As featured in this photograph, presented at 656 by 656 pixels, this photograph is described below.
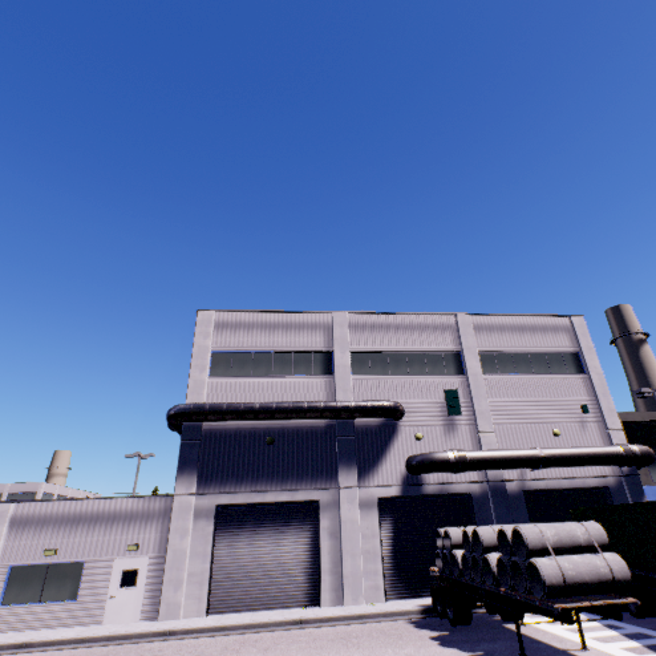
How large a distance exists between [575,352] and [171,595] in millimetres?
26003

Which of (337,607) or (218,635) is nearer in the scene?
(218,635)

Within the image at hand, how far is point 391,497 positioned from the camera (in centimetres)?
2227

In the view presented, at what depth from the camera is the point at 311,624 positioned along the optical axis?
17579mm

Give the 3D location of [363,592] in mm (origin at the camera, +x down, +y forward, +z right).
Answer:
(12215, 20301, 1683)

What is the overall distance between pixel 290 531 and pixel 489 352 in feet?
50.6

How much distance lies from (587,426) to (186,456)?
22572 mm

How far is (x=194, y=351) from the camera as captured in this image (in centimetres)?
2445

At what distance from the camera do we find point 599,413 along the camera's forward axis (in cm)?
2526

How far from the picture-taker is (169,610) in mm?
19458

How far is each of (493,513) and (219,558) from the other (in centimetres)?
1374

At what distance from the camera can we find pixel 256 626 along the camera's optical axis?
57.6 feet

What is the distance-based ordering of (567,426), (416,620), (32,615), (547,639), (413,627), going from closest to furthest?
(547,639) < (413,627) < (416,620) < (32,615) < (567,426)

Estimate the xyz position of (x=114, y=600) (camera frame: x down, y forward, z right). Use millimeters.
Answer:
(11872, 19667, -9192)

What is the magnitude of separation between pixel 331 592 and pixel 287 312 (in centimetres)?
1455

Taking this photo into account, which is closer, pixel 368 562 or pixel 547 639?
pixel 547 639

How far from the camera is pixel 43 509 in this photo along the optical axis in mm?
20825

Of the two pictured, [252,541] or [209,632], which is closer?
[209,632]

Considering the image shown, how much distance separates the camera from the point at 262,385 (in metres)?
24.2

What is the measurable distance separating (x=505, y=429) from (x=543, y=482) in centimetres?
326

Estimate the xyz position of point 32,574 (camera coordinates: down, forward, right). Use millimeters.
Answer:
(10788, 19882, -12855)

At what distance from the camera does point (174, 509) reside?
21069mm

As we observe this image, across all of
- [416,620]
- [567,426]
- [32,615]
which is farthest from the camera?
[567,426]
